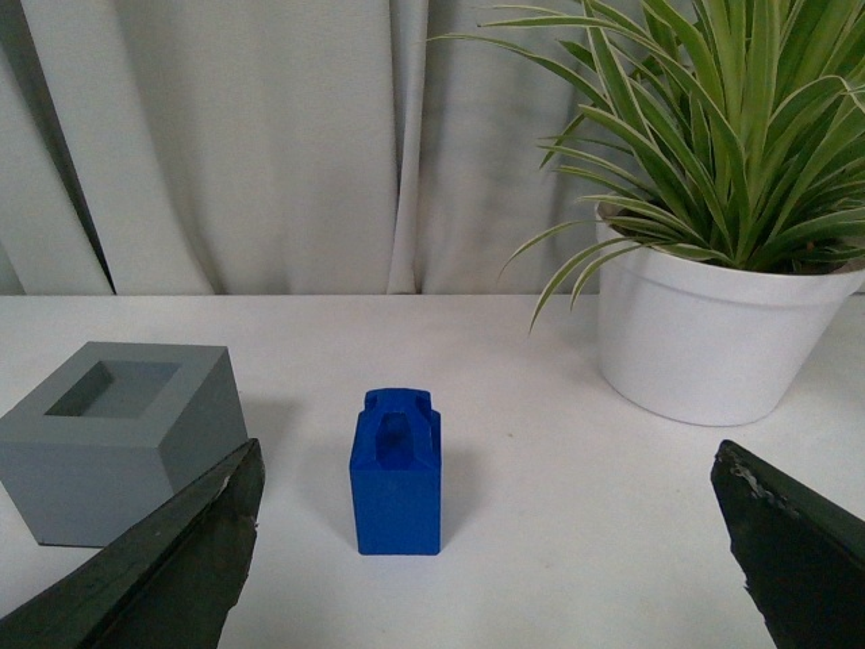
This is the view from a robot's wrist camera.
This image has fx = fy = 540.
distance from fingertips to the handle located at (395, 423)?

18.4 centimetres, roughly.

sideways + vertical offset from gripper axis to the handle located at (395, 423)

The gripper should go 2.8 centimetres left and 11.2 centimetres down.

